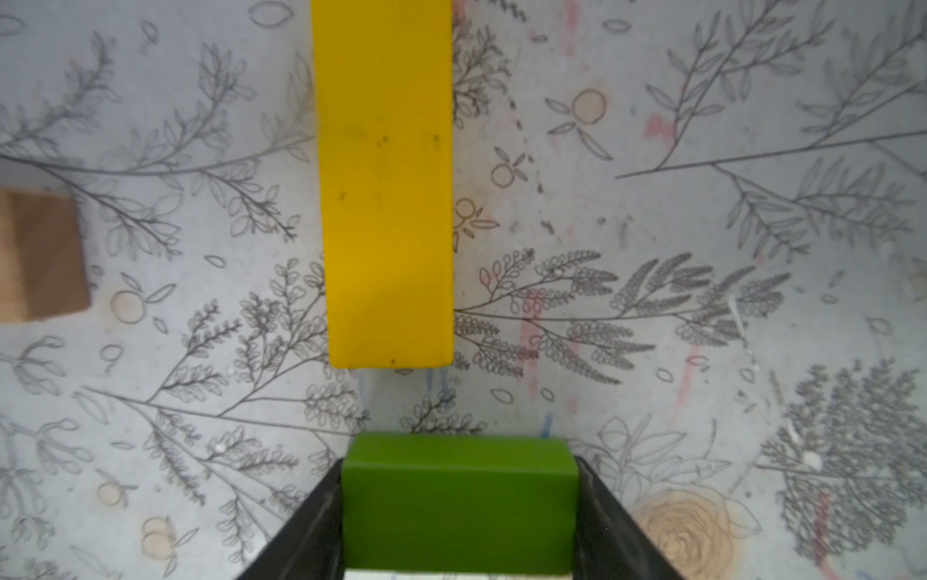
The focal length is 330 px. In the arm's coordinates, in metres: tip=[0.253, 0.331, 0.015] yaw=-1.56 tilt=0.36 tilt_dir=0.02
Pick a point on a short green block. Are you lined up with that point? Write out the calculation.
Short green block: pixel (452, 504)
Where the gripper would land: (460, 475)
Offset right in the image ≈ -0.002 m
Offset up in the image ≈ 0.002 m
Image right, in the arm's axes = (cos(yaw), sin(yaw)) = (cos(-1.56), sin(-1.56)) = (0.011, -1.000)
Image up, in the arm's axes = (-sin(yaw), cos(yaw)) = (1.000, 0.011)
Move = offset right × image right + offset up × image up = -0.002 × (0.011, -1.000) + 0.002 × (1.000, 0.011) = (0.002, 0.002) m
Goal = tip + move = (0.253, 0.331) + (0.002, 0.002) = (0.255, 0.333) m
Length of the move = √(0.002² + 0.002²) = 0.003 m
Lined up (within 0.02 m)? 0.003 < 0.02, so yes
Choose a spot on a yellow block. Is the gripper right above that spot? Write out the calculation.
Yellow block: pixel (381, 43)
Where the gripper would land: (460, 475)
Offset right in the image ≈ -0.017 m
Offset up in the image ≈ 0.101 m
Image right, in the arm's axes = (cos(yaw), sin(yaw)) = (cos(-1.56), sin(-1.56)) = (0.011, -1.000)
Image up, in the arm's axes = (-sin(yaw), cos(yaw)) = (1.000, 0.011)
Move = offset right × image right + offset up × image up = -0.017 × (0.011, -1.000) + 0.101 × (1.000, 0.011) = (0.101, 0.018) m
Goal = tip + move = (0.253, 0.331) + (0.101, 0.018) = (0.354, 0.349) m
Length of the move = √(0.101² + 0.018²) = 0.103 m
Lined up (within 0.02 m)? 0.103 ≥ 0.02, so no
